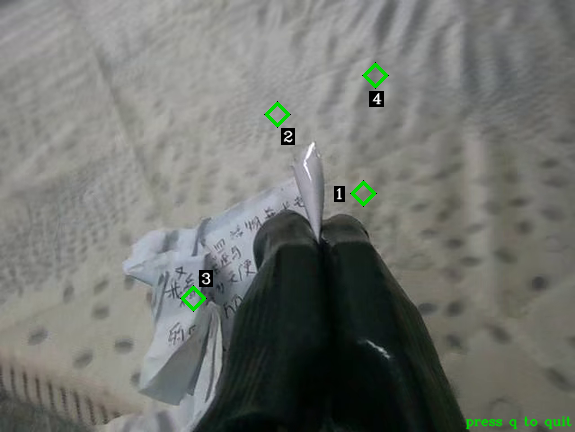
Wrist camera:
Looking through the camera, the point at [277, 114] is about 24.9 cm away.
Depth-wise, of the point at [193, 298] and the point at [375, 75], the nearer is the point at [193, 298].
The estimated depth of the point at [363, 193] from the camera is 19.3 cm.
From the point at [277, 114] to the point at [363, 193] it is 9.2 cm.
